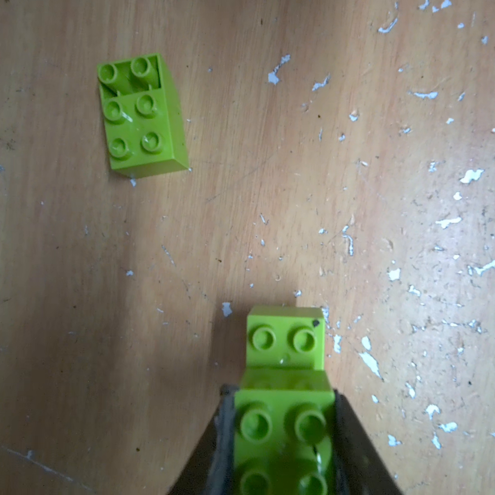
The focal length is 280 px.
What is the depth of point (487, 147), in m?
0.143
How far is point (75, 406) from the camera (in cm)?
15.5
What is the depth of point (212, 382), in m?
0.151
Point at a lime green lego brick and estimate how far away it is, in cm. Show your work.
Location: (284, 331)
Edges: (247, 336), (324, 338)
Apparent size = sqrt((324 - 247)^2 + (338 - 336)^2) = 77 px
Physical size: about 2.8 cm
Distance = focal length * physical size / apparent size = 280 * 2.8 / 77 = 10.2 cm
